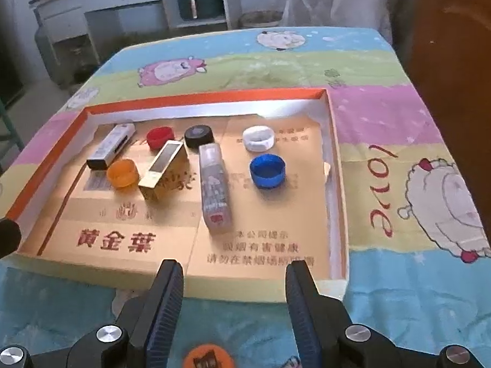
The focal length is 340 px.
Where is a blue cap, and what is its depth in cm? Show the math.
Pixel: (265, 168)
Edges: (250, 171), (285, 171)
Apparent size = 285 - 250 = 35 px
Actual size: about 3.0 cm
Depth = focal length * actual size / apparent size = 340 * 3.0 / 35 = 29.1 cm
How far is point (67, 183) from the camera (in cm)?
33.5
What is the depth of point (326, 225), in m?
0.252
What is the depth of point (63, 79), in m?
2.008
